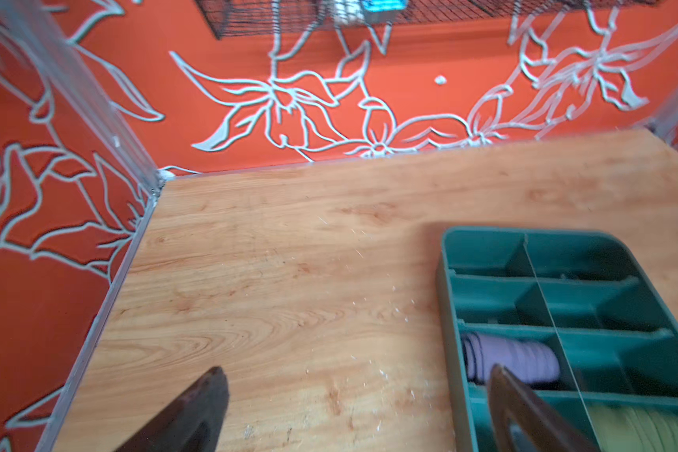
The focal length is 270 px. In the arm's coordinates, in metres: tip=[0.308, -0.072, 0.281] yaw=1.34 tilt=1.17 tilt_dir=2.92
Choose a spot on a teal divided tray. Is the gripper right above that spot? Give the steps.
Teal divided tray: pixel (559, 288)
Where the gripper would land: (358, 440)
Gap right in the picture ≈ 0.272 m
Gap up in the picture ≈ 0.145 m
Picture right, in the arm's axes = (cos(yaw), sin(yaw)) = (cos(1.34), sin(1.34)) = (0.229, 0.973)
Picture up, in the arm's axes = (-sin(yaw), cos(yaw)) = (-0.973, 0.229)
Move = gap right × picture right + gap up × picture up = 0.272 × (0.229, 0.973) + 0.145 × (-0.973, 0.229) = (-0.079, 0.298) m
Target = tip + move = (0.308, -0.072) + (-0.079, 0.298) = (0.229, 0.226) m
Length of the move = √((-0.079)² + 0.298²) = 0.308 m
Lined up (within 0.02 m)? 0.308 ≥ 0.02, so no
